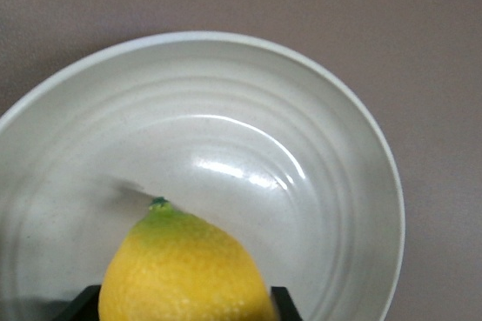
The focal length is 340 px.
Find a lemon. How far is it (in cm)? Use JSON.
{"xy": [188, 297], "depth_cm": 9.7}
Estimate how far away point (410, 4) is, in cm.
16.7
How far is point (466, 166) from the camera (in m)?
0.205
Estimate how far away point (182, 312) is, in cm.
9.6
